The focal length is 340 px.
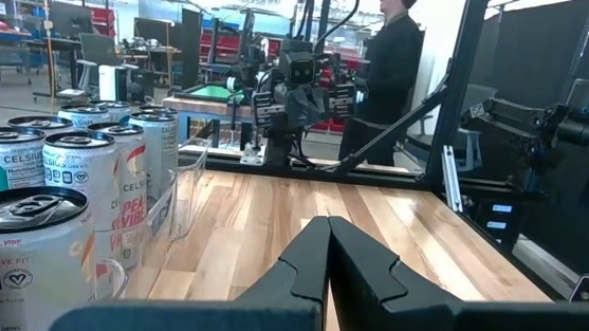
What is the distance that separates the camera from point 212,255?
44.1cm

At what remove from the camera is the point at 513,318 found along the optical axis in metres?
0.034

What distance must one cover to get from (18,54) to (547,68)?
571.9cm

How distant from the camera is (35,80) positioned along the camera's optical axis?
447.6cm

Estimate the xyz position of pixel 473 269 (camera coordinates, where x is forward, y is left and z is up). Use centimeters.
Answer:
(47.7, -25.5, -14.8)

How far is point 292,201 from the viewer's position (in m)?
0.640

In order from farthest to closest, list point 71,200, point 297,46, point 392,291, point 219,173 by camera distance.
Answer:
point 219,173, point 297,46, point 71,200, point 392,291

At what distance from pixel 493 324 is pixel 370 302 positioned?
0.031m

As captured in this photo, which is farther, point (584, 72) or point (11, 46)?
point (11, 46)

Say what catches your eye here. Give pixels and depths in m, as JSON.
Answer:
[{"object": "cans", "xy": [23, 218], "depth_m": 0.177}]

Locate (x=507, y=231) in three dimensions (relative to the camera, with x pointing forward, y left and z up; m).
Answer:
(0.784, -0.498, -0.154)

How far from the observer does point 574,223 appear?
7.391 feet

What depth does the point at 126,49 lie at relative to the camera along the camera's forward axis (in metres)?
4.509

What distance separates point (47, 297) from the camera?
18.0 centimetres

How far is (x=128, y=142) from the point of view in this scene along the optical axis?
1.181ft

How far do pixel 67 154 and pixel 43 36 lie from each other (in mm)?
5337

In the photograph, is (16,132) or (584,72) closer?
(16,132)

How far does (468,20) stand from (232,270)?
0.667 m
